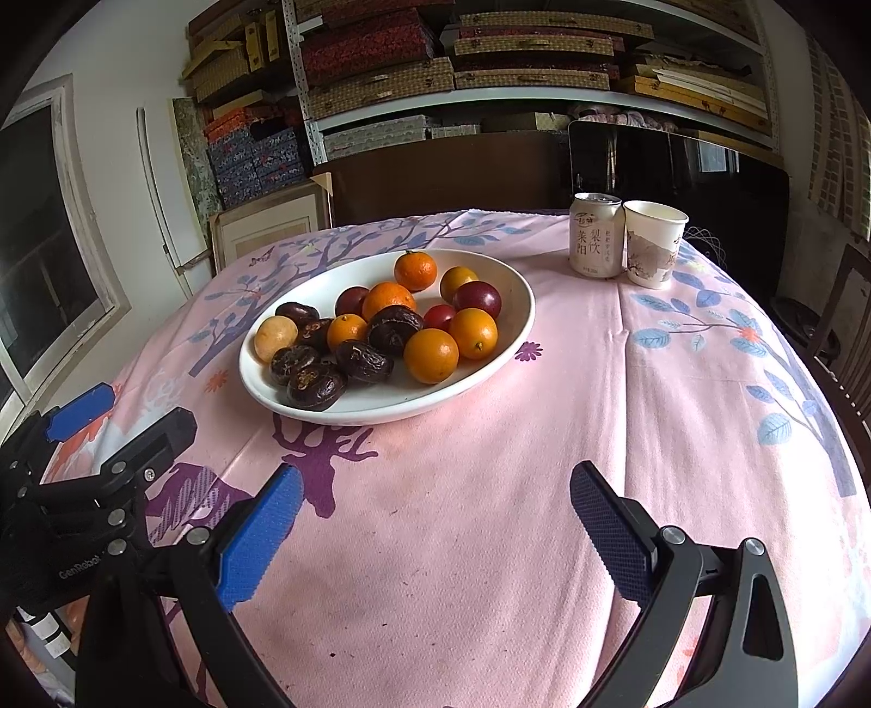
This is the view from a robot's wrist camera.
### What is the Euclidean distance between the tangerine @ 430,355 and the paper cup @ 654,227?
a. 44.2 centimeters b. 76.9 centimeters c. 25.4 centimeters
c.

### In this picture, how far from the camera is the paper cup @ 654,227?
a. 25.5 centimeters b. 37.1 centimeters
a.

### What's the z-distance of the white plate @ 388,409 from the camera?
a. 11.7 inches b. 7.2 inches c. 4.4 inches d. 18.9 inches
b.

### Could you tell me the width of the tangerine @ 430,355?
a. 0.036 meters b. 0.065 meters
a.

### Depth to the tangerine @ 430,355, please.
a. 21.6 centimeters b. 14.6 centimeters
a.

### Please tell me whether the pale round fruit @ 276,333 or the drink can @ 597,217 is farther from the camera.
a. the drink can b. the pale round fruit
a.

